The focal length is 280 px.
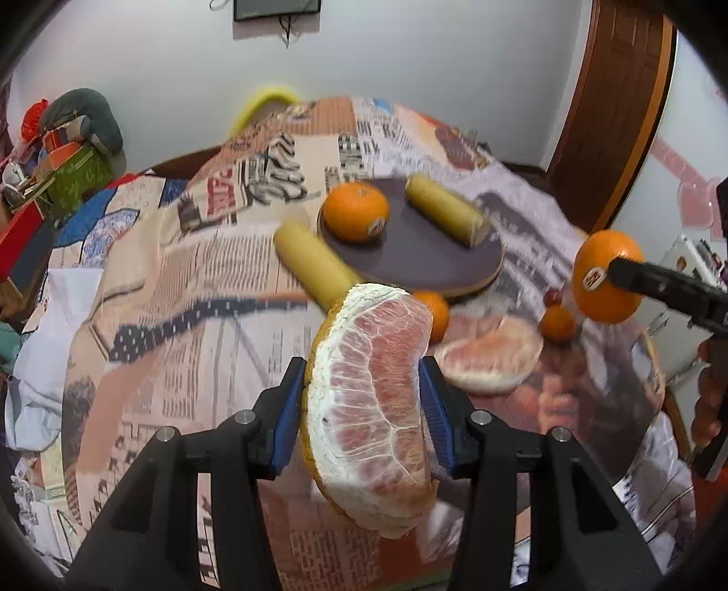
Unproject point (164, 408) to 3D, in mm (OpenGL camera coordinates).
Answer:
(-139, -80, -144)

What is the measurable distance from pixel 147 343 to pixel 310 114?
0.557m

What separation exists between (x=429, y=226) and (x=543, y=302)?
14.9cm

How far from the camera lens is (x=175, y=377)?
0.519ft

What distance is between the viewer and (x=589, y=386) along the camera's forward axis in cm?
17.4

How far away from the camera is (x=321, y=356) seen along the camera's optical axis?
0.104 m

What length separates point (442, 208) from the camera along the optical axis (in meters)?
0.285

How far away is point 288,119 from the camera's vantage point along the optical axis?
1.717ft

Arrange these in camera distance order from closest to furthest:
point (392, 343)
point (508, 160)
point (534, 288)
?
point (392, 343) < point (534, 288) < point (508, 160)

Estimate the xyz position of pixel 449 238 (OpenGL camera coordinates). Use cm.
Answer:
(9.1, 5.9, -29.1)

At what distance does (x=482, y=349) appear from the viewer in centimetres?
17.5

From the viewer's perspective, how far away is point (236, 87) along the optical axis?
3.267ft

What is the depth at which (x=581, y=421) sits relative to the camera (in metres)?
0.152

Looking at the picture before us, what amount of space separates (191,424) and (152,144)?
1.613 metres

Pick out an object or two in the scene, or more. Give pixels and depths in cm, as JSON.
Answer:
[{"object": "small red fruit", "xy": [552, 296], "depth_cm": 23.1}, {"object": "peeled pomelo wedge", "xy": [371, 409], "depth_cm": 9.6}]

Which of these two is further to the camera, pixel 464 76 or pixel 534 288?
pixel 464 76

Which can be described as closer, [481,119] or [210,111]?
[210,111]

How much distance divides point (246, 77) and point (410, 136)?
1.071m
